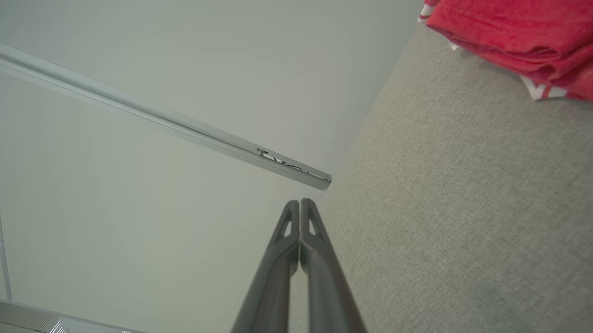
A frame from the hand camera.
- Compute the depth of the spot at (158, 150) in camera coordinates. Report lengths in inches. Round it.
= 27
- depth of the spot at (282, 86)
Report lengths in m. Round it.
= 0.65
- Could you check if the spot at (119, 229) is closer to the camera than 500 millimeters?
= no
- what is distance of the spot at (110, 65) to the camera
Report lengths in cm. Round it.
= 59
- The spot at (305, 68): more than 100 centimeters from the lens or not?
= no
